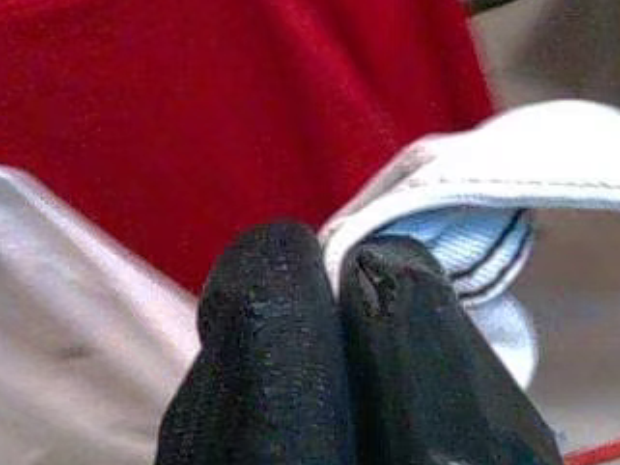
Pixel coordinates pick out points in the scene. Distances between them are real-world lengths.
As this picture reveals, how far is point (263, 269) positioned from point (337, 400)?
18 millimetres

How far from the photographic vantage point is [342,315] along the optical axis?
8.1cm

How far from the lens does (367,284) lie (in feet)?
0.265

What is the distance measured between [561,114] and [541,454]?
0.168ft

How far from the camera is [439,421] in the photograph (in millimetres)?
64

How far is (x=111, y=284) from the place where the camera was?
0.410 meters

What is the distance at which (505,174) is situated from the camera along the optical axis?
0.323ft

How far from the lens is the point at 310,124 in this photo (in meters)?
0.554

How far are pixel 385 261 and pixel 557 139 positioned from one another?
0.104 feet

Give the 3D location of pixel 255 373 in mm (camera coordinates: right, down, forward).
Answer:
(-5, 12, 66)

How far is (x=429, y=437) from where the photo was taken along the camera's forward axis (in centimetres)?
6.3

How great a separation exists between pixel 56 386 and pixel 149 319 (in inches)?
4.53

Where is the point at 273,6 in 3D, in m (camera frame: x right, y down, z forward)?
(-0.024, -0.145, 0.497)

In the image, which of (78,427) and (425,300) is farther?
(78,427)

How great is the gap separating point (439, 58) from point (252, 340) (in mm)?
799

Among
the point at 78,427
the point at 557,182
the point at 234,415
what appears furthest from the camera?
the point at 78,427

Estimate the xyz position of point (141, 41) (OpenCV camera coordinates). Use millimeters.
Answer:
(-107, -121, 490)

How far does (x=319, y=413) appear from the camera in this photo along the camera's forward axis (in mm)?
63

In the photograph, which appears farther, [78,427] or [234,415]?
[78,427]

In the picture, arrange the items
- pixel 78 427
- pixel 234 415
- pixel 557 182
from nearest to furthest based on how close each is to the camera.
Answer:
pixel 234 415, pixel 557 182, pixel 78 427

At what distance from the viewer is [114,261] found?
406mm

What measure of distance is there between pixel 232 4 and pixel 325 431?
459mm
